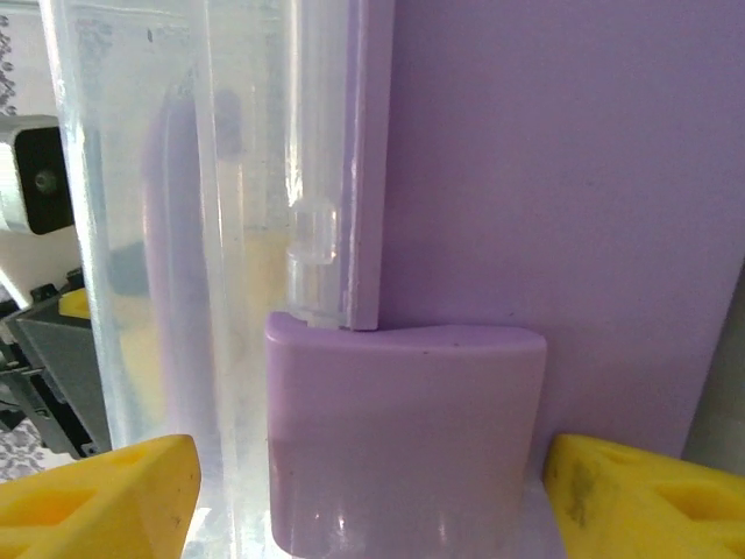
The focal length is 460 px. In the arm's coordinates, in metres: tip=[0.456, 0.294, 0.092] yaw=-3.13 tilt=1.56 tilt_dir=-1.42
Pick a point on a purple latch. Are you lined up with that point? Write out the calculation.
Purple latch: pixel (406, 443)
Going straight down, the gripper lands at: (525, 463)
Offset right in the picture ≈ 0.016 m (measured parallel to the ground, though from here the point appears left of the landing spot)
Offset up in the picture ≈ -0.008 m (measured parallel to the ground, though from here the point appears above the landing spot)
Picture right, in the arm's axes = (cos(yaw), sin(yaw)) = (cos(-3.13), sin(-3.13)) = (-1.000, -0.012)
Picture up, in the arm's axes = (-sin(yaw), cos(yaw)) = (0.012, -1.000)
Move = offset right * picture right + offset up * picture up = 0.016 * (-1.000, -0.012) + (-0.008) * (0.012, -1.000) = (-0.016, 0.008) m
Goal = tip + move = (0.456, 0.294) + (-0.016, 0.008) = (0.440, 0.302) m
Distance to move = sqrt((-0.016)^2 + 0.008^2) = 0.018 m
Lined up (within 0.02 m)? 0.018 < 0.02, so yes
